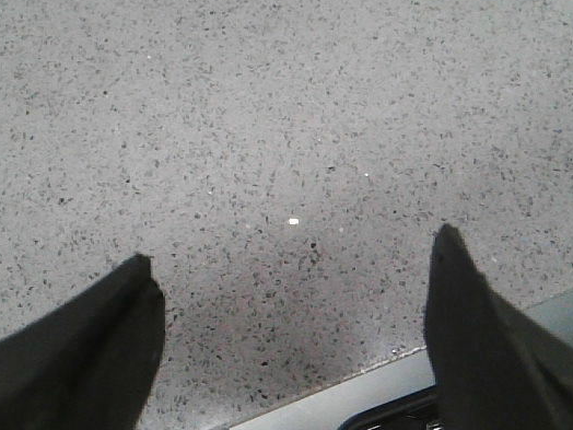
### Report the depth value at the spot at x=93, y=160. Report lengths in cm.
27.8 centimetres

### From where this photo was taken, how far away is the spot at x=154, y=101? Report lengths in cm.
28.6 centimetres

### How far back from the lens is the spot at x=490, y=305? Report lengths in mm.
90 millimetres

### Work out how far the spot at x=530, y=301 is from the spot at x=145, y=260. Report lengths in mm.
207 millimetres

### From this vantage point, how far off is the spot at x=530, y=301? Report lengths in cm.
25.4 centimetres

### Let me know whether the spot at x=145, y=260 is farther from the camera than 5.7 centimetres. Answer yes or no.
Yes

